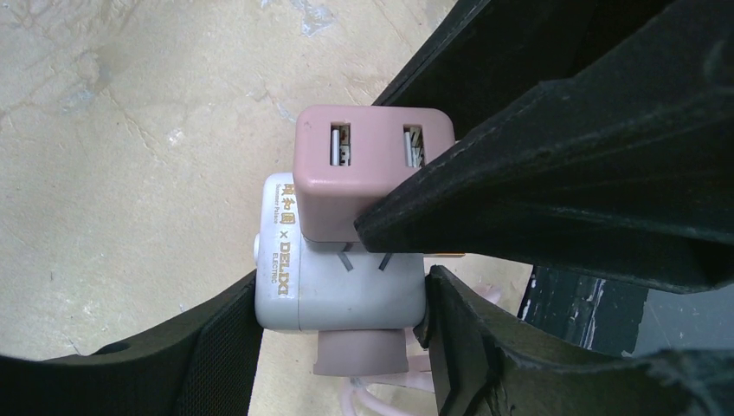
Question: The pink USB plug at 347,174: more than 4 cm from the lens or not?
Answer: yes

Question: Depth estimate for the white cube socket at 347,286, please. Measure in cm. Number only.
Answer: 12.0

Question: Figure out whether pixel 609,29 or the pink round plug at 358,351 is nearer the camera.
Answer: pixel 609,29

Question: Can you tell how far pixel 529,278 is from the camera, in cm? Number only.
Answer: 30.8

Question: Is the separation between pixel 490,347 and the camera under 5 cm?
Answer: no

Question: Can you tell if pixel 196,251 is closer to the camera than pixel 669,128?
Answer: no

